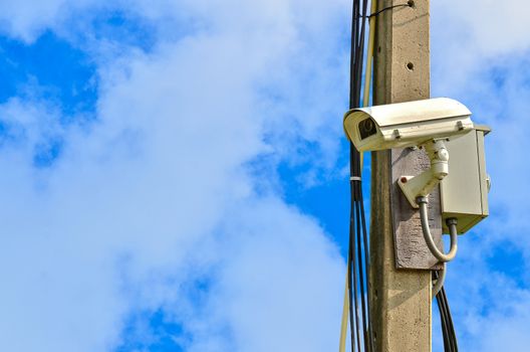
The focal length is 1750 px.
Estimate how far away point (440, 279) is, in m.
7.098
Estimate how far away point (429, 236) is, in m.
6.871
